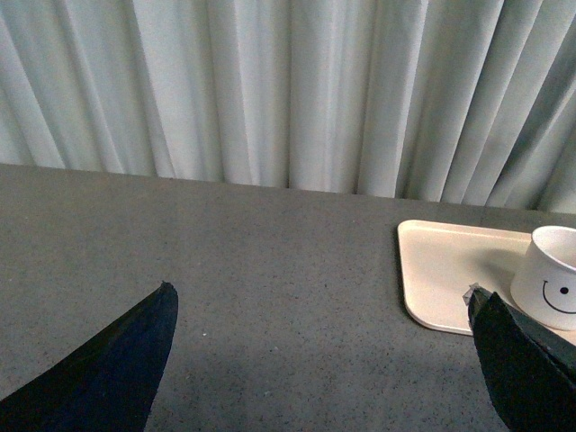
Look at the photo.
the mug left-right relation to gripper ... Right
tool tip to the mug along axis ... 20.8 cm
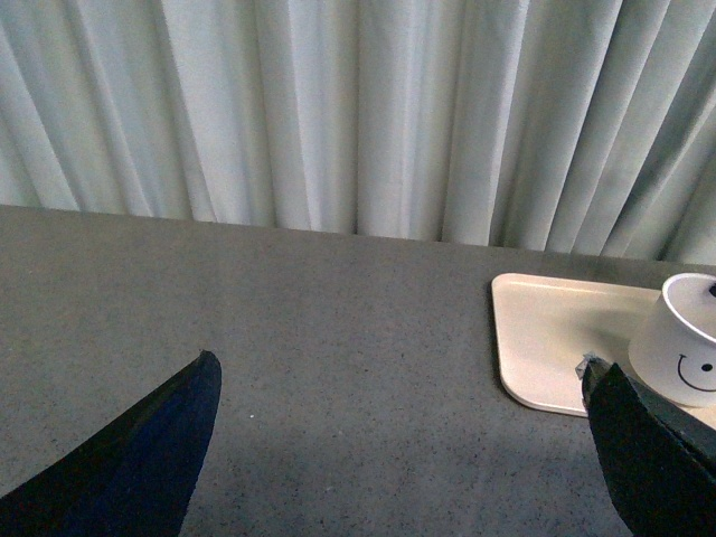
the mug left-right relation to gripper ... Right
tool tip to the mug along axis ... 20.4 cm
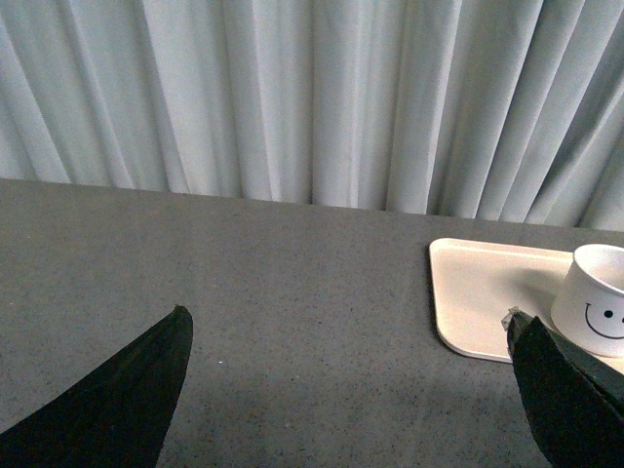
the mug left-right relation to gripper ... Right
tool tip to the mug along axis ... 20.8 cm
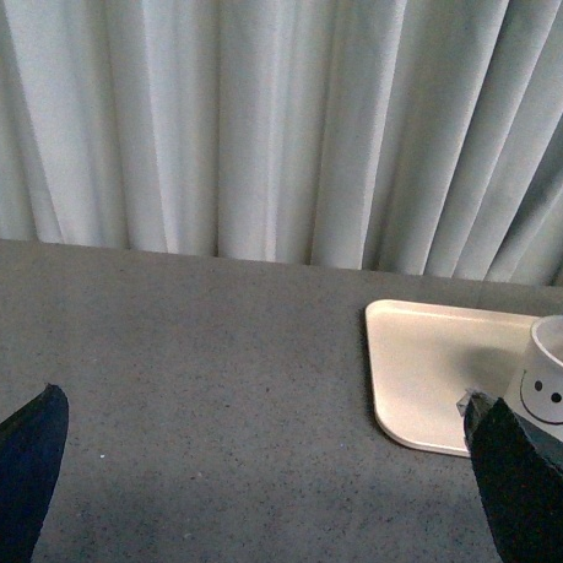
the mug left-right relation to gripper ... Right
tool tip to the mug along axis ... 20.3 cm
